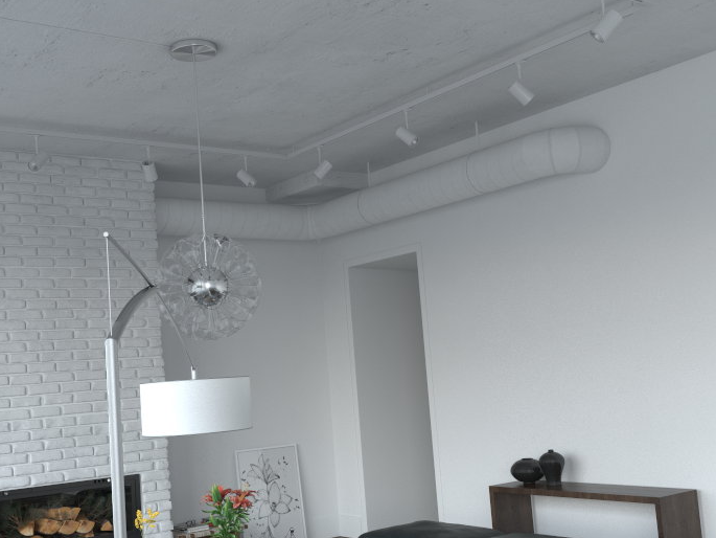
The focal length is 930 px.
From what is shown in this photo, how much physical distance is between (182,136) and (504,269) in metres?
2.56

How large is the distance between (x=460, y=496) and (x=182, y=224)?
309 centimetres

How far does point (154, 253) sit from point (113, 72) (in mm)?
2183

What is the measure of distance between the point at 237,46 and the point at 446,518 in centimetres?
427

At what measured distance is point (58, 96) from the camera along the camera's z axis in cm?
549

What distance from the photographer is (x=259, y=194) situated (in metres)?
8.49

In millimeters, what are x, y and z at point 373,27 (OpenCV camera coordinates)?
(80, -1251, 4836)

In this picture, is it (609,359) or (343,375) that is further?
(343,375)

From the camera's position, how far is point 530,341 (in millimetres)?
6780

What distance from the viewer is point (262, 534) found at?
792 cm

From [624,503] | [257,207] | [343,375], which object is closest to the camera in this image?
[624,503]

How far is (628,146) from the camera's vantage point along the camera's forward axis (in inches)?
242

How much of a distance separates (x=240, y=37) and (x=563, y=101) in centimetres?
264

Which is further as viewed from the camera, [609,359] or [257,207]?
[257,207]

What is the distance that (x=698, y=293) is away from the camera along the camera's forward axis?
18.8 feet

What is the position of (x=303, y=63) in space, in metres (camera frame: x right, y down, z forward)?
(-0.31, -1.17, 5.28)

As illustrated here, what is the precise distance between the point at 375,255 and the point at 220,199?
4.84ft

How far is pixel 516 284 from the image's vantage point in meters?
6.89

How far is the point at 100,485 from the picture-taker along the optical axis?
6590 mm

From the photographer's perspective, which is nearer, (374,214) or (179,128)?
(179,128)

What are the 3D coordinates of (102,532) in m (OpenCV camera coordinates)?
(-1.83, 1.89, 6.56)

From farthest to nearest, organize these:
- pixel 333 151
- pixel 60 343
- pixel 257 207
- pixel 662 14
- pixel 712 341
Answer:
pixel 257 207, pixel 333 151, pixel 60 343, pixel 712 341, pixel 662 14

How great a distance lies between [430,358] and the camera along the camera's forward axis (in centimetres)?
762
